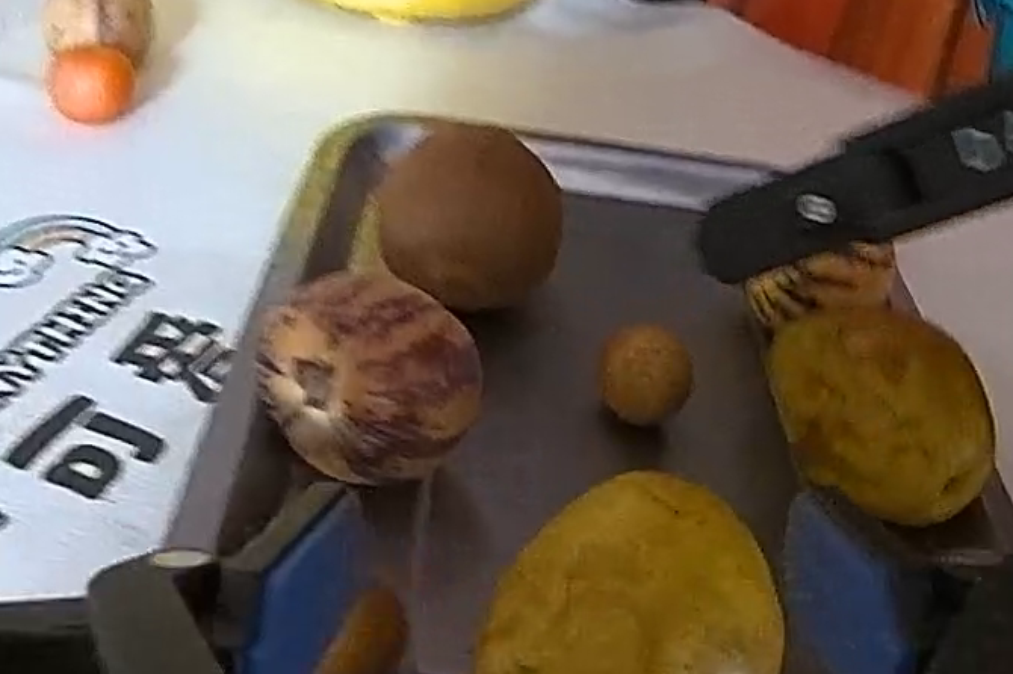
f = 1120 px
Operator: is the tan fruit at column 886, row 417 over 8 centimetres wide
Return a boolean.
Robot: false
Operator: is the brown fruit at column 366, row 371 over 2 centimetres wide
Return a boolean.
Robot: true
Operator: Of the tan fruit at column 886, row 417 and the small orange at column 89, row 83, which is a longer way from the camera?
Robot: I'd go with the small orange.
